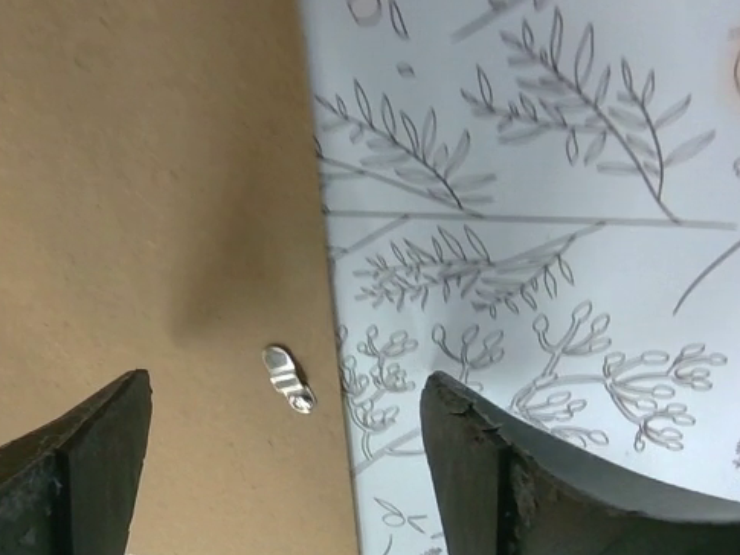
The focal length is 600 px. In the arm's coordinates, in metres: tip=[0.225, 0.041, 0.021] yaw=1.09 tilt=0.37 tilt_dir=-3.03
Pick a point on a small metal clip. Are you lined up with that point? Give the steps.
Small metal clip: pixel (283, 368)
Spot straight below the gripper: (293, 357)
Offset right in the image ≈ -0.002 m
Offset up in the image ≈ -0.005 m
Image right, in the arm's axes = (cos(yaw), sin(yaw)) = (cos(1.09), sin(1.09)) = (0.462, 0.887)
Image up, in the arm's axes = (-sin(yaw), cos(yaw)) = (-0.887, 0.462)
Move = offset right * image right + offset up * image up = -0.002 * (0.462, 0.887) + (-0.005) * (-0.887, 0.462) = (0.004, -0.004) m
Goal = tip + move = (0.225, 0.041) + (0.004, -0.004) = (0.229, 0.037) m
Length of the move = sqrt(0.004^2 + (-0.004)^2) = 0.006 m
Lined up (within 0.02 m)? 0.006 < 0.02, so yes
